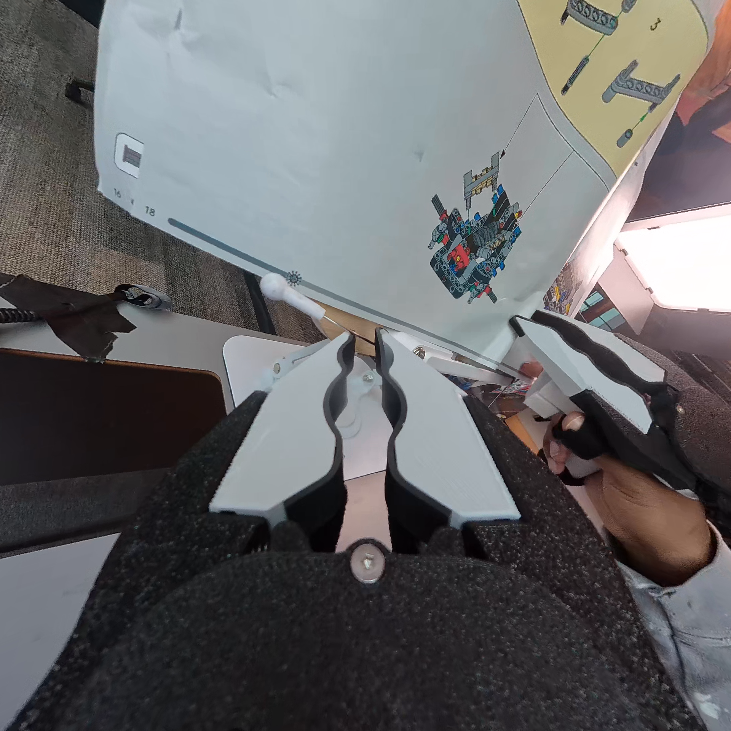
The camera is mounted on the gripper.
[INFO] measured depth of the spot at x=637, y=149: 18.2 cm
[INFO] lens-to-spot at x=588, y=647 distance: 4.3 cm
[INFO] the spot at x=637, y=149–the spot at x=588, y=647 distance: 25.4 cm
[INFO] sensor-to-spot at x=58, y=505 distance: 16.2 cm
